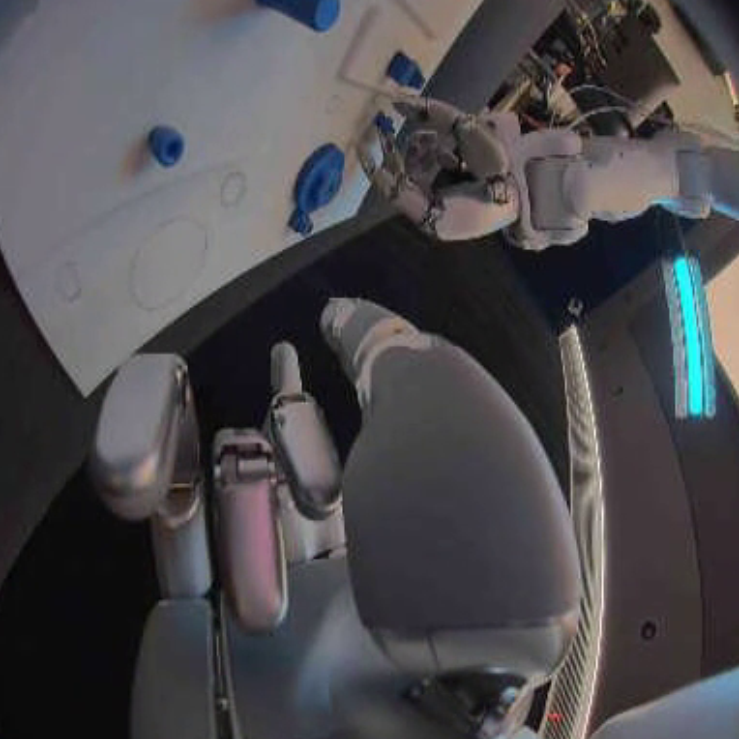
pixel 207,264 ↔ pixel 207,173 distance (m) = 0.072
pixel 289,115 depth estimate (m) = 0.147
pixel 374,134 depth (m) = 0.258
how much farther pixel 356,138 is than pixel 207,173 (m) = 0.113
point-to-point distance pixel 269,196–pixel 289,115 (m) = 0.062
